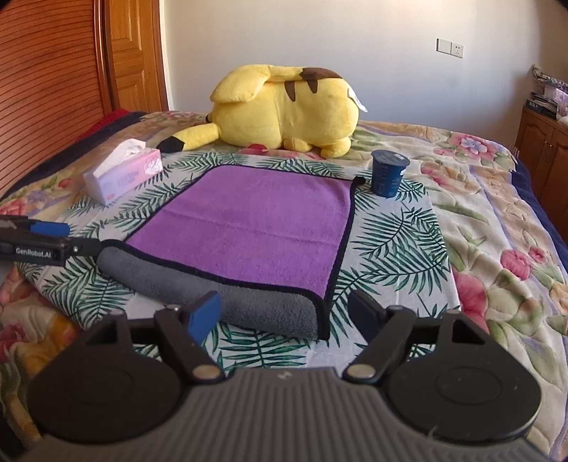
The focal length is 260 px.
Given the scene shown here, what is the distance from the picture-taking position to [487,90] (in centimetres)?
102.5

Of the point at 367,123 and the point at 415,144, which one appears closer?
the point at 415,144

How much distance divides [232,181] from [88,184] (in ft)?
0.957

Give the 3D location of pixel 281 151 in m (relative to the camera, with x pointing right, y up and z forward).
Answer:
(-0.010, 0.192, 0.599)

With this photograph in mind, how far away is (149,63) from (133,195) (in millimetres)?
1578

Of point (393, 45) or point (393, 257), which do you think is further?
point (393, 45)

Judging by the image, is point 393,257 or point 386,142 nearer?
point 393,257

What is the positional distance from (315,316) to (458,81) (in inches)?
63.30

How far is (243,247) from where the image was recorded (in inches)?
12.22

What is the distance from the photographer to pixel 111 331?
0.235 ft

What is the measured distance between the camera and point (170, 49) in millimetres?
1416

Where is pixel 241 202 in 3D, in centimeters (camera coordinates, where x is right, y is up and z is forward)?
(-6.7, 4.6, 38.9)

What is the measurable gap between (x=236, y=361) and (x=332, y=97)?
0.550 m

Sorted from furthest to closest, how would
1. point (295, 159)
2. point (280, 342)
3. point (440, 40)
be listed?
point (440, 40), point (295, 159), point (280, 342)

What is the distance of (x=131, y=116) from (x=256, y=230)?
2.831 ft

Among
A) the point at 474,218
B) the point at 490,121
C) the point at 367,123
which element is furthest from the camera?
the point at 490,121

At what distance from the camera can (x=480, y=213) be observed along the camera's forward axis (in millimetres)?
415

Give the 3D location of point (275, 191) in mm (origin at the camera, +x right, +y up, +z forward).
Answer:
(-17, 68, 417)

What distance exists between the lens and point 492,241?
0.355 m

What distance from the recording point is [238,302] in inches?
9.25

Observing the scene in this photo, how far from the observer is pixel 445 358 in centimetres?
5.5

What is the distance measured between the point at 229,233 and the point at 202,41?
1714mm

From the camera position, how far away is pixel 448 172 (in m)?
0.545
